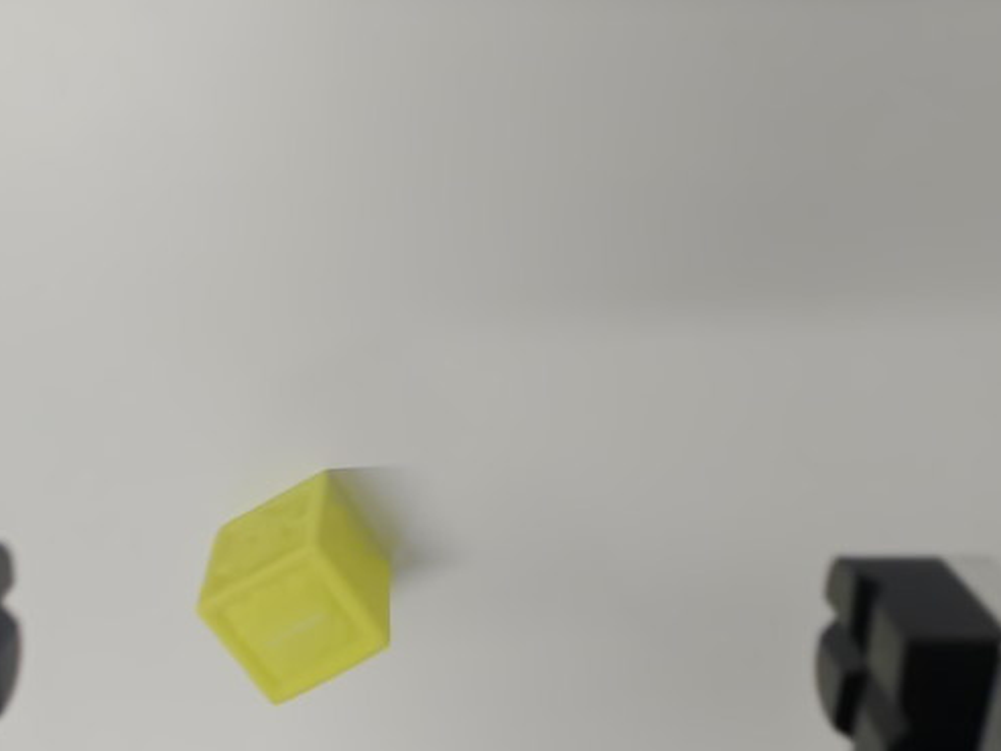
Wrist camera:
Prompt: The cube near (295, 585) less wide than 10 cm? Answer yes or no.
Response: yes

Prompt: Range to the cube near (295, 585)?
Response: 38.7 cm

